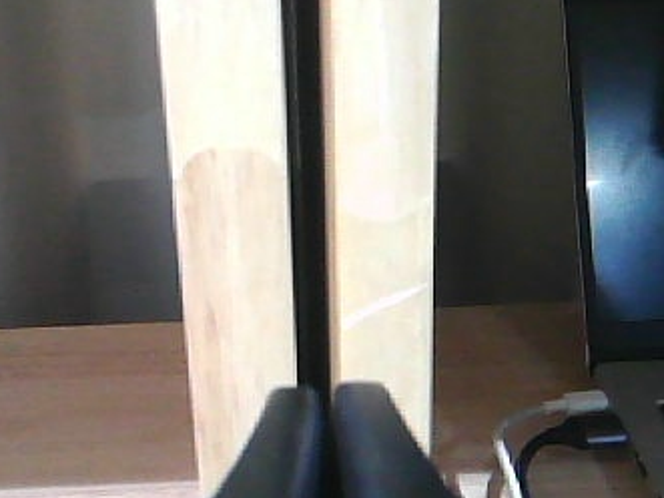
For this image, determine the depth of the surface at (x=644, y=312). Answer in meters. 0.437
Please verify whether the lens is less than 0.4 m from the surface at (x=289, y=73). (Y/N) Y.
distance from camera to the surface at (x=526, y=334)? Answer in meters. 0.535
